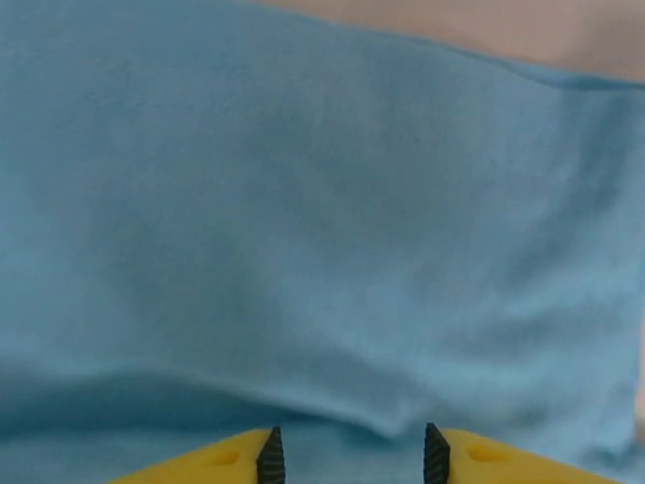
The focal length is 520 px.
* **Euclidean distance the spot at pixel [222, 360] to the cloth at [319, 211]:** 39 millimetres
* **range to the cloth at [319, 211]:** 113 millimetres
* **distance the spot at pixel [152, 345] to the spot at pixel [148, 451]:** 24 millimetres
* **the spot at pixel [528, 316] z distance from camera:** 127 millimetres
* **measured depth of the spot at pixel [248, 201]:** 110 millimetres
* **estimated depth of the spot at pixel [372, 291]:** 118 millimetres
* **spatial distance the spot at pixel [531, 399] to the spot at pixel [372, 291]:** 53 millimetres
